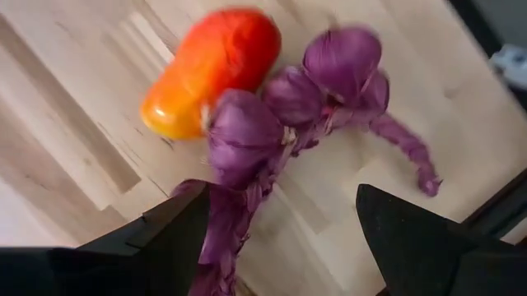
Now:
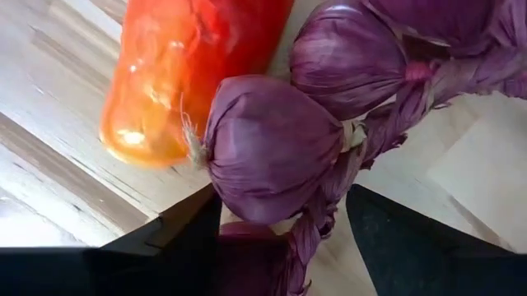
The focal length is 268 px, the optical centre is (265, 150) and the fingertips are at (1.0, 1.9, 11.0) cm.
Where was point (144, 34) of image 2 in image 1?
[192, 55]
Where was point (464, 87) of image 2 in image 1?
[346, 121]
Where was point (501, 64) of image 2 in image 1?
[365, 114]
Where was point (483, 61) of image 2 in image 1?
[356, 110]
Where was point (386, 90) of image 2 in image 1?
[309, 116]
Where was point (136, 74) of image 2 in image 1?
[180, 76]
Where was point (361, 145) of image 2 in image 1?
[292, 142]
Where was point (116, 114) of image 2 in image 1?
[157, 97]
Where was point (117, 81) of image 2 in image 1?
[163, 78]
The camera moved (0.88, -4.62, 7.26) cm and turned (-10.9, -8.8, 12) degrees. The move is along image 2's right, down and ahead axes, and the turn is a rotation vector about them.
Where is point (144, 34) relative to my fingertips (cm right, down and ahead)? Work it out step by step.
In image 1: (192, 55)
Lens distortion: small
Corrected for the turn = (192, 55) rotated by (10.9, 8.8, -12) degrees = (206, 12)
Parallax in x = 206 - 144 = 62 px
Pixels from centre = 206 - 265 = -59 px
Depth = (focal length * move right - pixels from centre * move ahead) / parallax = (268 * 0.88 - (-59) * 7.26) / 62 = (235.84 - (-428.34)) / 62 = 664.18 / 62 = 10.7 cm
Right of the camera = (x - centre x) * depth / focal length = (144 - 265) * 10.7 / 268 = -4.8 cm
Down from the camera = (y - centre y) * depth / focal length = (34 - 150) * 10.7 / 268 = -4.6 cm
Offset = (right, down, depth) - fingertips = (-4.8, -4.6, 10.7) - (1.0, 1.9, 11.0) = (-5.8, -6.5, -0.3) cm
Would the fingertips close on that exact spot? no
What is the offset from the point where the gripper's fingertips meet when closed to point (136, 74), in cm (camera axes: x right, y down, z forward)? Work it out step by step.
In image 1: (180, 76)
Lens distortion: small
Corrected for the turn = (180, 76) rotated by (10.9, 8.8, -12) degrees = (200, 38)
Parallax in x = 200 - 136 = 64 px
Pixels from centre = 200 - 265 = -65 px
Depth = (focal length * move right - pixels from centre * move ahead) / parallax = (268 * 0.88 - (-65) * 7.26) / 64 = (235.84 - (-471.9)) / 64 = 707.74 / 64 = 11.1 cm
Right of the camera = (x - centre x) * depth / focal length = (136 - 265) * 11.1 / 268 = -5.3 cm
Down from the camera = (y - centre y) * depth / focal length = (74 - 150) * 11.1 / 268 = -3.1 cm
Offset = (right, down, depth) - fingertips = (-5.3, -3.1, 11.1) - (1.0, 1.9, 11.0) = (-6.3, -5.0, 0.1) cm
Would the fingertips close on that exact spot? no
